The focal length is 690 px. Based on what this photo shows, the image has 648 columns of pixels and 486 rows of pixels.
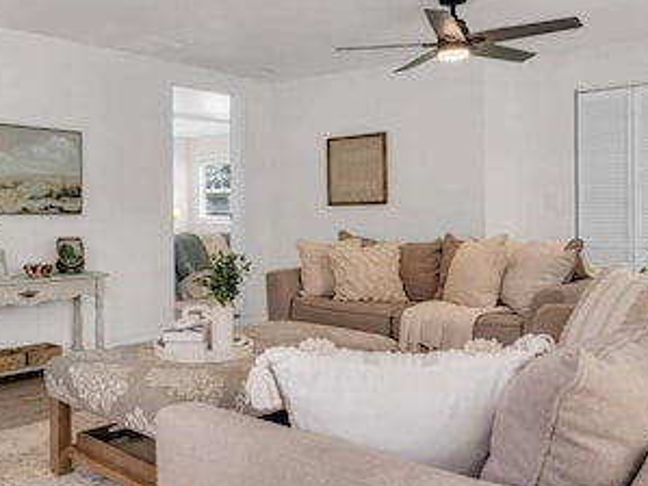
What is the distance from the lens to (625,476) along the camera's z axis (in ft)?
3.53

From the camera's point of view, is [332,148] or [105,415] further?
[332,148]

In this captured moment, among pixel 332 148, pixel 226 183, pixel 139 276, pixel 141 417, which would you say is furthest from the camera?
pixel 226 183

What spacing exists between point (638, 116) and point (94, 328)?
4382 mm

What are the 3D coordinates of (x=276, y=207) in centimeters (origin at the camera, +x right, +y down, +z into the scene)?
(-50, -35, 686)

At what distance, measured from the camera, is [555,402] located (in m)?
1.10

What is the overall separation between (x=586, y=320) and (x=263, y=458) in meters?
1.93

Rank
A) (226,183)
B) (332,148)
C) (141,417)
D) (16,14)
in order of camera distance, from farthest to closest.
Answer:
1. (226,183)
2. (332,148)
3. (16,14)
4. (141,417)

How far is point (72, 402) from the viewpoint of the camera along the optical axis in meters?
2.63

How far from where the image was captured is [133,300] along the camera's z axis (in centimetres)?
541

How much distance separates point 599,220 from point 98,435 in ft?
14.1

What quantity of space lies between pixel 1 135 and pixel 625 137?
15.1ft

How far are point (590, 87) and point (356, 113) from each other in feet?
6.15

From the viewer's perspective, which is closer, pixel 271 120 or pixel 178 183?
pixel 271 120

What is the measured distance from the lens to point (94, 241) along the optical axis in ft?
16.8

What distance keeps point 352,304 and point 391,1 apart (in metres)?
1.99

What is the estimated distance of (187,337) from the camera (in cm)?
284

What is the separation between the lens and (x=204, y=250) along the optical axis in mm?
8095

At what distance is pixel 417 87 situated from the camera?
602 cm

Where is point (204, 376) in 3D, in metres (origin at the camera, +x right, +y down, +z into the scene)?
(-0.45, 0.49, 2.51)

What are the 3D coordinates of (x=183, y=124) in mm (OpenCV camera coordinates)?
(-2047, -1691, 9701)

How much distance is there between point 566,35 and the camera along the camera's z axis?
17.1 feet

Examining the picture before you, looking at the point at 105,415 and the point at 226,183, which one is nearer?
the point at 105,415
